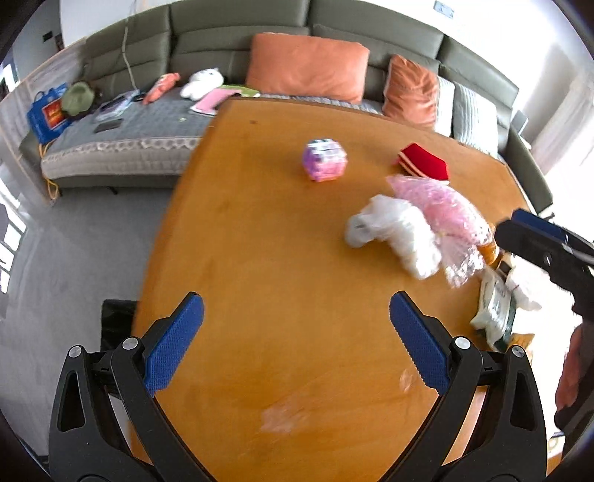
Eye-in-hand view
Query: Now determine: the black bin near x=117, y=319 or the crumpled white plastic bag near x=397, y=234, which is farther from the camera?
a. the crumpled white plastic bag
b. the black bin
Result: b
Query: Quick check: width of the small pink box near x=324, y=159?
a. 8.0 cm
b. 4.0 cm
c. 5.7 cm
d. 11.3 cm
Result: c
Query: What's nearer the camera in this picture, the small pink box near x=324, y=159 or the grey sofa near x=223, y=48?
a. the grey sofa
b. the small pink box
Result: b
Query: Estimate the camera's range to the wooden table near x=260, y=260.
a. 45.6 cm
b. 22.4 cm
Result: b
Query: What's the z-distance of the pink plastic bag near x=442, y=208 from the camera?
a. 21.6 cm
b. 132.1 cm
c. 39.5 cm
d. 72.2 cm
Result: a
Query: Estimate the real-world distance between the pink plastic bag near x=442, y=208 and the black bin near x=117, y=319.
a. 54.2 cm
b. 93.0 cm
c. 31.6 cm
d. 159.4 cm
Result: b
